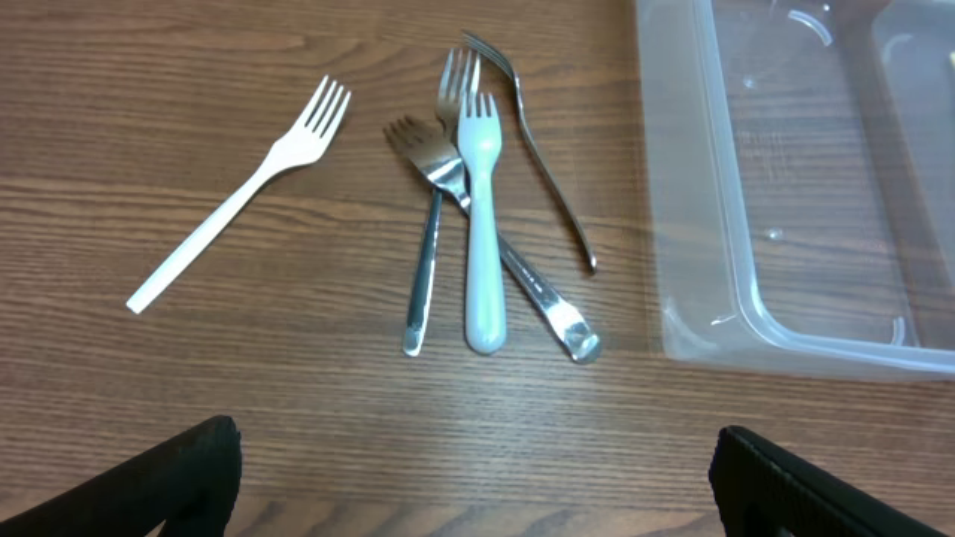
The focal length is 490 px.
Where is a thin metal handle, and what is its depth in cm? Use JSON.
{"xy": [420, 305], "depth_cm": 26.8}
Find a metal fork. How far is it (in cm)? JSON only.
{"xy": [472, 39], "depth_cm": 33.5}
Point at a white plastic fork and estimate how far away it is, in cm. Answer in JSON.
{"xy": [479, 124], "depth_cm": 28.6}
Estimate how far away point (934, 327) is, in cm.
29.4
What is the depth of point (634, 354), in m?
0.271
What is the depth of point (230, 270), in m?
0.266
